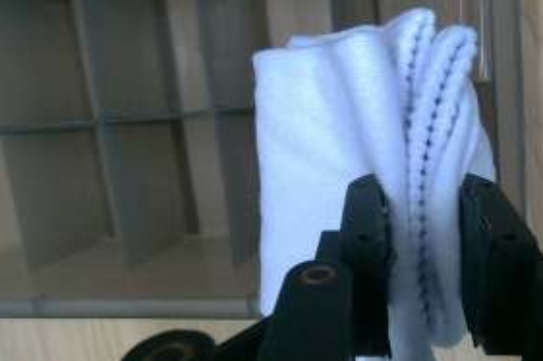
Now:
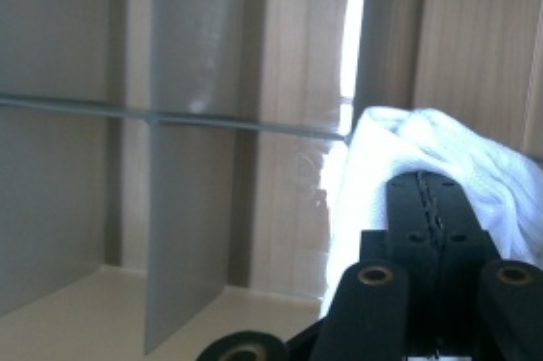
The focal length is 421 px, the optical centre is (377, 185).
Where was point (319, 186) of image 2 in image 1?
hidden
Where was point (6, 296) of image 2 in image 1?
[135, 253]
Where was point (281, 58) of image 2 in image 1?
hidden
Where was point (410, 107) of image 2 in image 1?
hidden
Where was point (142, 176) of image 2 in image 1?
[203, 164]
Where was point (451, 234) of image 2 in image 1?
on the gripper
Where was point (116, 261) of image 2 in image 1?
[196, 230]
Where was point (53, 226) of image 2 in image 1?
[152, 206]
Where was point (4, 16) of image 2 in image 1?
[104, 66]
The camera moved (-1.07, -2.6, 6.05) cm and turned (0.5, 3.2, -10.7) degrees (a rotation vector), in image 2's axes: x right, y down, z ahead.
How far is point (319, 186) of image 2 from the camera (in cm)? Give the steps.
Same point in image 1: hidden, so can't triangulate
Estimated depth ≈ 16.4 cm
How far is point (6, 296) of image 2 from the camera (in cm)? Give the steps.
Same point in image 1: (135, 253)
Lens distortion: small
Corrected for the turn = (135, 253) rotated by (-0.5, -3.2, 10.7) degrees = (93, 209)
Shift in x = 93 - 6 = 87 px
Pixels from centre = 93 - 377 = -284 px
Depth = (focal length · move right - pixels from centre · move ahead) / shift = (421 · (-1.07) - (-284) · 6.05) / 87 = (-450.47 - (-1718.2)) / 87 = 1267.73 / 87 = 14.6 cm
